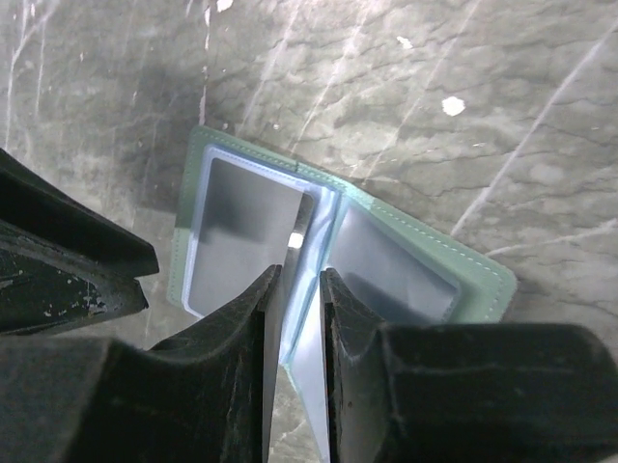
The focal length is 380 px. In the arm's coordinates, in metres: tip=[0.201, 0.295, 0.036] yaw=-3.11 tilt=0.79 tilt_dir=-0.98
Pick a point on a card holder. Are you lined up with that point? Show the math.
Card holder: pixel (473, 275)
Where the gripper would land if lowered straight down: (335, 255)
Gap right in the picture ≈ 0.058 m
Gap up in the picture ≈ 0.000 m
Picture right, in the arm's axes = (cos(yaw), sin(yaw)) = (cos(-3.11), sin(-3.11)) = (-1.000, -0.032)
Picture up, in the arm's axes = (-sin(yaw), cos(yaw)) = (0.032, -1.000)
Move = gap right × picture right + gap up × picture up = 0.058 × (-1.000, -0.032) + 0.000 × (0.032, -1.000) = (-0.058, -0.002) m
Target = tip + move = (0.201, 0.295) + (-0.058, -0.002) = (0.143, 0.293) m
Distance to move = √((-0.058)² + (-0.002)²) = 0.058 m
Lined up (within 0.02 m)? 0.058 ≥ 0.02, so no
